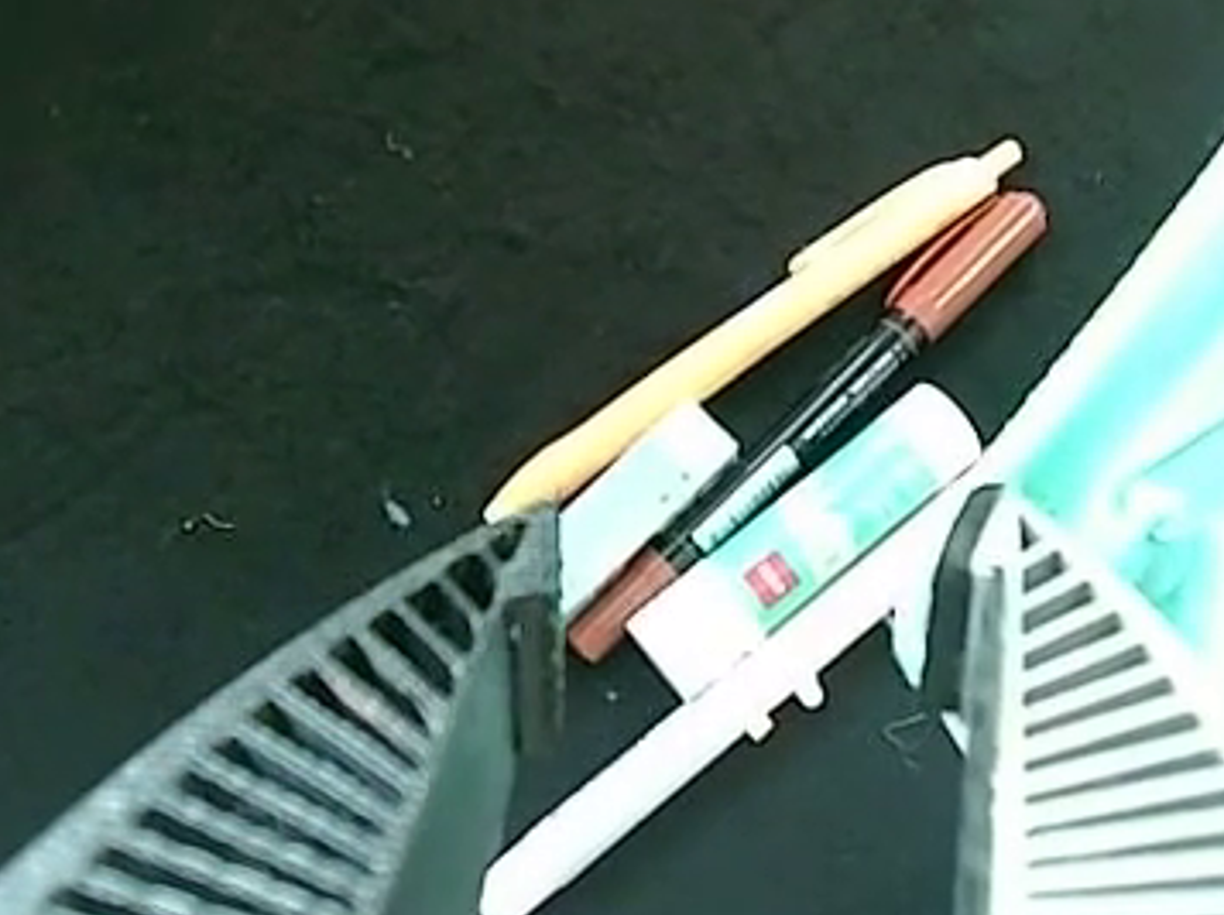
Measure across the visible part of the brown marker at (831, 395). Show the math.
True span ≈ 12.9 cm
Endpoints: (577, 649), (1031, 196)
Apparent span = √((1031 − 577)² + (649 − 196)²) = 641 px
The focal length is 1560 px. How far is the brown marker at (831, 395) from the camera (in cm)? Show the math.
Distance from the camera = focal length × true span ÷ apparent span = 1560 × 12.9 ÷ 641 = 31.4 cm
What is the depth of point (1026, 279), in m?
0.322
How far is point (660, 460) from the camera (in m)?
0.303
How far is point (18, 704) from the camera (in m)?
0.298
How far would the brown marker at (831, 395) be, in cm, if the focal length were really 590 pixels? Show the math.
Distance from the camera = focal length × true span ÷ apparent span = 590 × 12.9 ÷ 641 = 11.9 cm
